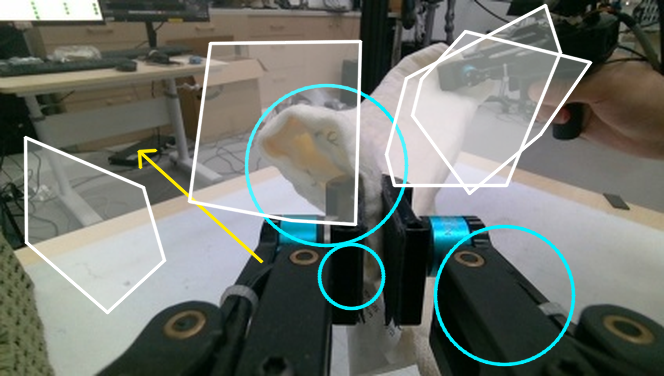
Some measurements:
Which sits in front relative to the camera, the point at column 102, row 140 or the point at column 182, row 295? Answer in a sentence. Of the point at column 102, row 140 and the point at column 182, row 295, the one in front from the camera's view is the point at column 182, row 295.
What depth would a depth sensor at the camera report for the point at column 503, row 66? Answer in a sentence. The point at column 503, row 66 sits 283 mm from the camera.
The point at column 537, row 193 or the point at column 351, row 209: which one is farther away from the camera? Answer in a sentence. Comparing the point at column 537, row 193 with the point at column 351, row 209, the object at greater depth is the point at column 537, row 193.
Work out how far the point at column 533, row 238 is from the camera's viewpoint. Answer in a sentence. Relative to the camera, the point at column 533, row 238 sits at a depth of 405 mm.
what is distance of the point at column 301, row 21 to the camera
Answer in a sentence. Relative to the camera, the point at column 301, row 21 sits at a depth of 3004 mm.
